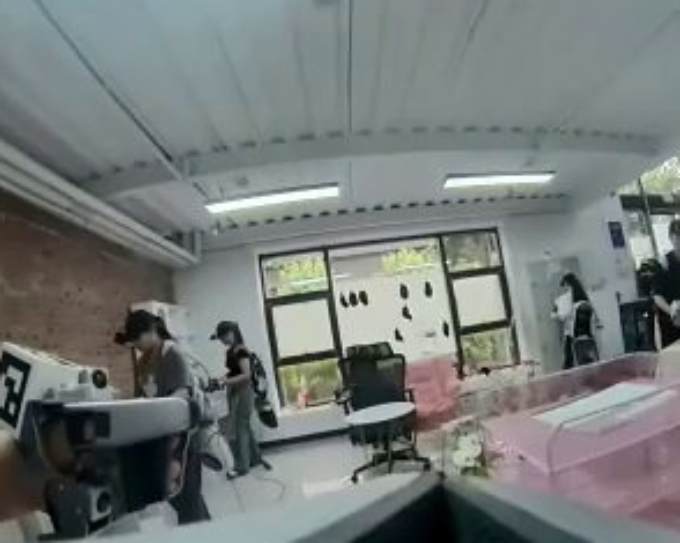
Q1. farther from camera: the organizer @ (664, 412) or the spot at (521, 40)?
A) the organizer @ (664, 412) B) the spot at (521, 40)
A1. B

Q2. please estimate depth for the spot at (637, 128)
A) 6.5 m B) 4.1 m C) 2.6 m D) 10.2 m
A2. C

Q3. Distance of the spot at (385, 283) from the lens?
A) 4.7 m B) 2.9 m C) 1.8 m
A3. A

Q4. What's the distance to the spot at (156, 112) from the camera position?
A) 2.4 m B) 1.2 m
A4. A

